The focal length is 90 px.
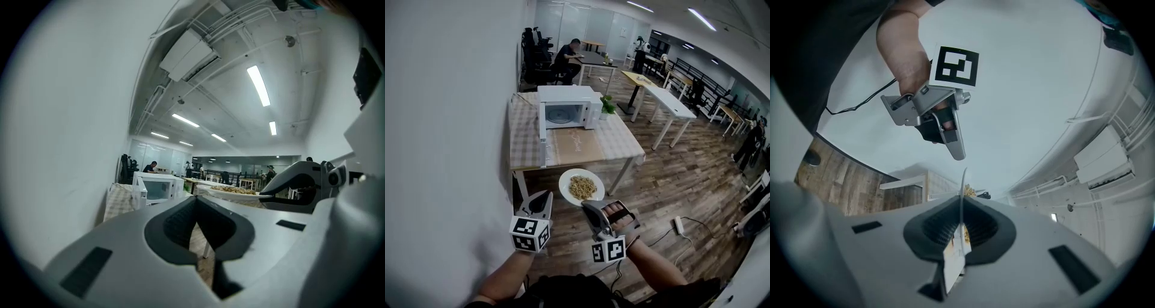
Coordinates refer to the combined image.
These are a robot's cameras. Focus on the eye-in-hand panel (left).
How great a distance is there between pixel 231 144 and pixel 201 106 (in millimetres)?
3211

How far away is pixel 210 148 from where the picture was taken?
5.39 m

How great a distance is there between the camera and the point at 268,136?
3743 mm

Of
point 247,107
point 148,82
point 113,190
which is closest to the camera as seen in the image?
point 113,190

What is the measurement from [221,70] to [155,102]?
6.303ft

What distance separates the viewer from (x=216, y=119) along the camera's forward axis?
3920 mm

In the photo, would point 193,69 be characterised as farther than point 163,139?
No

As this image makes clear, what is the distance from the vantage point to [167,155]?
207.03 inches

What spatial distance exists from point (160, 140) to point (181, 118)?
8.761ft

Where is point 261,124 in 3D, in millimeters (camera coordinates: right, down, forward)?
(2839, -1176, 3203)

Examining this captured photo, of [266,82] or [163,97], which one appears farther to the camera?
[163,97]

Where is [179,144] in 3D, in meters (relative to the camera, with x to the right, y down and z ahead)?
(-0.893, -0.503, 5.512)

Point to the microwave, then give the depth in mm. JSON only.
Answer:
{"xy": [155, 186], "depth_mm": 901}

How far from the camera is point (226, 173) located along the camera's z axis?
4.63m

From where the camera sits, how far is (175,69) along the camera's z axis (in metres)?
1.31

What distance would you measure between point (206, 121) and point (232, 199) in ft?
14.42

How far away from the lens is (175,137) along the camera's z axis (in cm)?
553.1

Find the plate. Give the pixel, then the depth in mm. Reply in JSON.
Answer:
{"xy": [231, 191], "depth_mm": 134}

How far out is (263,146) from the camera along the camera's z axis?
452.5cm
